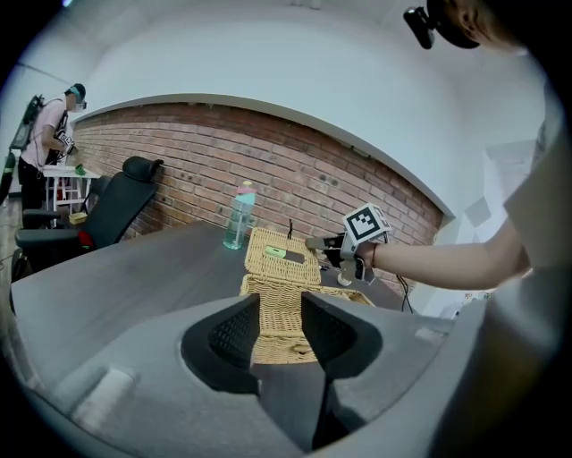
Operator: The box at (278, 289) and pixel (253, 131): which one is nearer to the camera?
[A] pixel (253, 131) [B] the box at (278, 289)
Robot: B
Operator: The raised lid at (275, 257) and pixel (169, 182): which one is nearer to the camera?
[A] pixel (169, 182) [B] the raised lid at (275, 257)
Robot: B
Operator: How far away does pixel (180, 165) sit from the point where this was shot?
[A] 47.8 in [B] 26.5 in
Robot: B
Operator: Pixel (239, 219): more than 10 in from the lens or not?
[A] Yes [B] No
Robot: A
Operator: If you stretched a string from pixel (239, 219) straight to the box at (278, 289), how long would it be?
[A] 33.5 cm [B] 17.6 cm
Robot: A
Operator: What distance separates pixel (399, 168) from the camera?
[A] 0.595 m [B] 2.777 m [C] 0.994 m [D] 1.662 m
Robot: A
